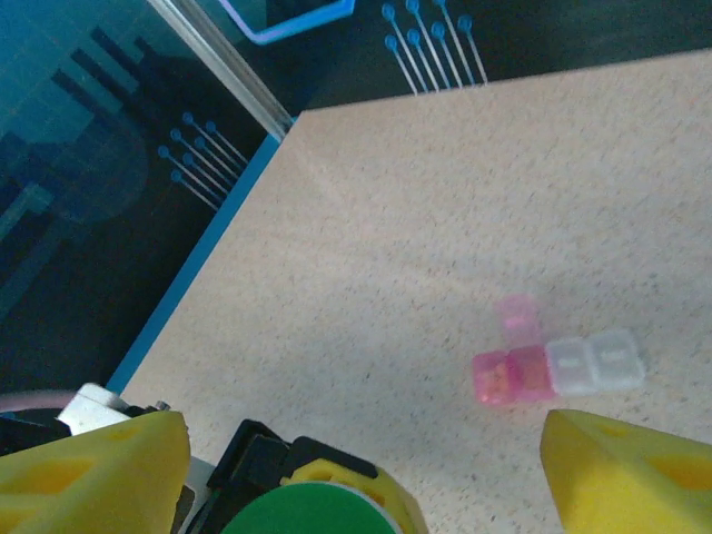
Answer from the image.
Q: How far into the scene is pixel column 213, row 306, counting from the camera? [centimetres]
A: About 62.9 cm.
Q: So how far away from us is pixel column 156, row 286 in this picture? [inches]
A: Estimated at 28.8 in.
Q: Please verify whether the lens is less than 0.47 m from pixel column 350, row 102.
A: no
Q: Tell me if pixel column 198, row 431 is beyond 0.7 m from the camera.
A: no
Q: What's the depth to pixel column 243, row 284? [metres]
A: Its depth is about 0.619 m.
